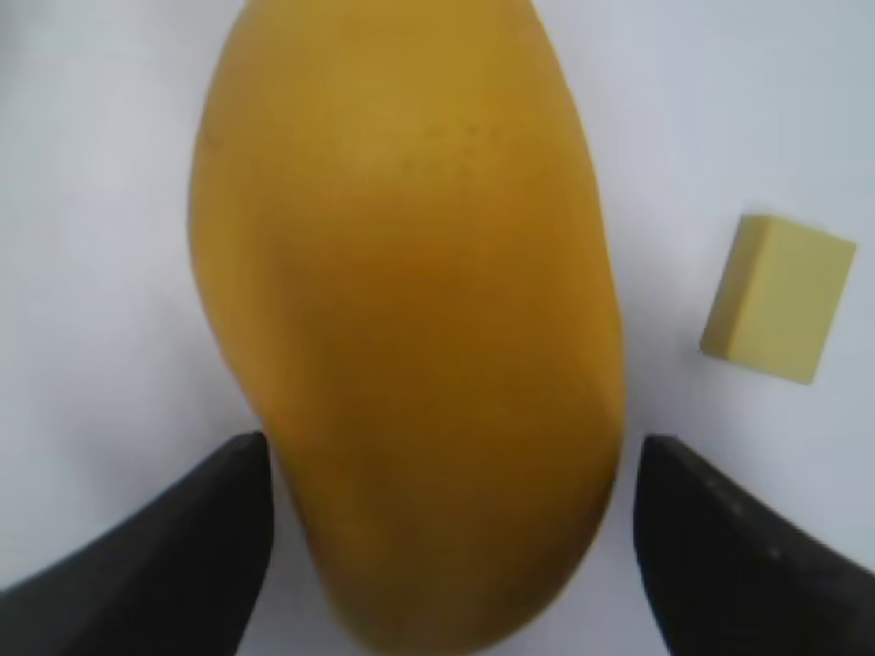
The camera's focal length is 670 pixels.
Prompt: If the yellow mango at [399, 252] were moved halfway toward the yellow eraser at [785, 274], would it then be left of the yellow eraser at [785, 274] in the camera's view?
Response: yes

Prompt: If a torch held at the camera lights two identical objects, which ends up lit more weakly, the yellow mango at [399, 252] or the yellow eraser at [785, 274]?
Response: the yellow eraser

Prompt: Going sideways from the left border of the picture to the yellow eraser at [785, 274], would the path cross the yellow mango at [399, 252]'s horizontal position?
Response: yes

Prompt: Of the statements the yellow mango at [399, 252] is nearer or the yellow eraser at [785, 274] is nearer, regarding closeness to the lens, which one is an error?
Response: the yellow eraser is nearer

